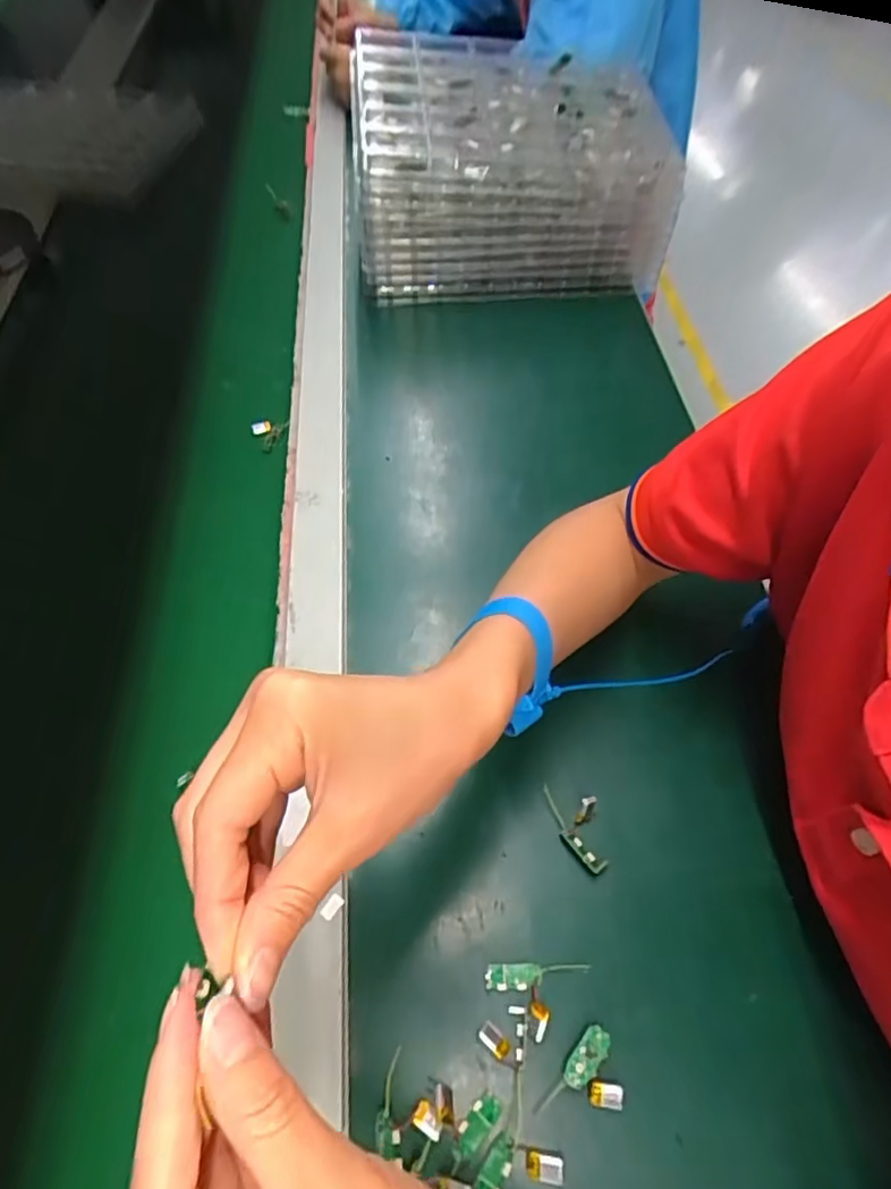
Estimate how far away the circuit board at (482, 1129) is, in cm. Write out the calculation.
Endpoints: (497, 1099), (461, 1154)
Physical size ≈ 3.0 cm
Size in pixels = √((497 - 461)² + (1154 - 1099)²) = 66 px
Focal length ≈ 660 px
Distance = focal length × physical size / size in pixels = 660 × 3.0 / 66 = 30.0 cm
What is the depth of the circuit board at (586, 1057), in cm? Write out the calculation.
Endpoints: (602, 1027), (569, 1089)
Physical size ≈ 3.3 cm
Size in pixels = √((602 - 569)² + (1089 - 1027)²) = 70 px
Distance = focal length × physical size / size in pixels = 660 × 3.3 / 70 = 31.1 cm
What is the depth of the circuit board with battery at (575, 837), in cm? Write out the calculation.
Endpoints: (544, 786), (600, 875)
Physical size ≈ 5.9 cm
Size in pixels = √((600 - 544)² + (875 - 786)²) = 105 px
Distance = focal length × physical size / size in pixels = 660 × 5.9 / 105 = 37.1 cm
